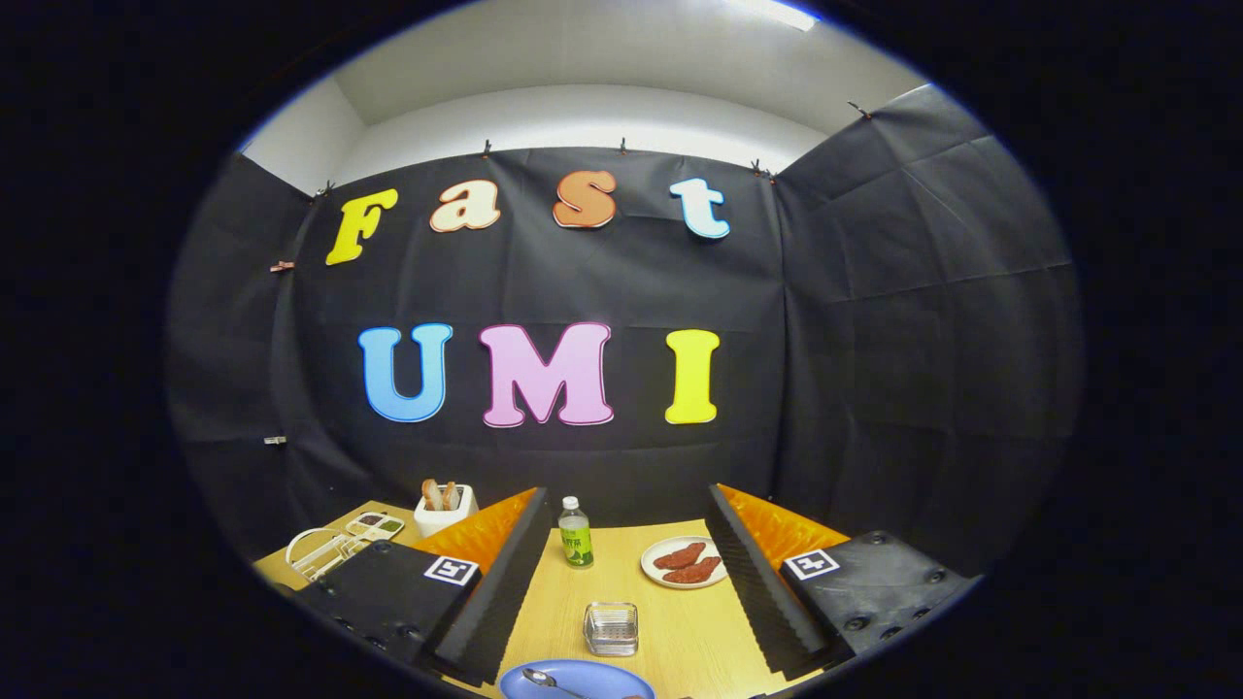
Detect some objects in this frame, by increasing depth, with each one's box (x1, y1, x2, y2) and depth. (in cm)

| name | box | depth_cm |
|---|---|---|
| white square container | [414, 484, 478, 538] | 44.3 |
| green bottle | [558, 496, 593, 569] | 52.4 |
| brown meat piece | [654, 542, 706, 570] | 56.3 |
| blue letter | [358, 323, 453, 422] | 69.0 |
| yellow letter | [430, 180, 500, 232] | 78.2 |
| pink letter | [480, 322, 614, 428] | 81.3 |
| orange letter | [553, 171, 617, 228] | 86.3 |
| yellow letter | [665, 329, 720, 424] | 89.4 |
| blue letter | [670, 178, 729, 239] | 93.8 |

